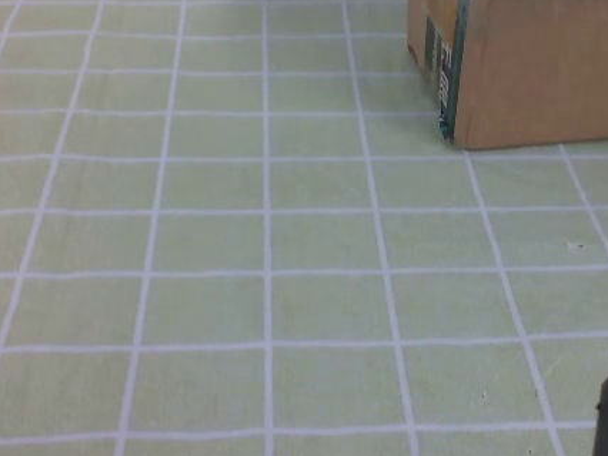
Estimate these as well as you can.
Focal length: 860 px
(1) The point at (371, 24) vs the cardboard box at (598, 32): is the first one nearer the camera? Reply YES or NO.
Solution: NO.
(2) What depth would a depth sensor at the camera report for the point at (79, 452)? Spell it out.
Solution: Twenty-nine centimetres.
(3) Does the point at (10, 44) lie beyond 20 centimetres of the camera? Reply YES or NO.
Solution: YES.
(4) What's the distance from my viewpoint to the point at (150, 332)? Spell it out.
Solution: Thirty-three centimetres.
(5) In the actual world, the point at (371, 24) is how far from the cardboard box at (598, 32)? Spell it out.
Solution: Seventeen centimetres.
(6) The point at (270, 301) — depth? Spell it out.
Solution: Thirty-four centimetres.
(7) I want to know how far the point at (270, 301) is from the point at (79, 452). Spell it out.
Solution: Nine centimetres.
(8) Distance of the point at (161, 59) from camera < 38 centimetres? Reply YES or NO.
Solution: NO.
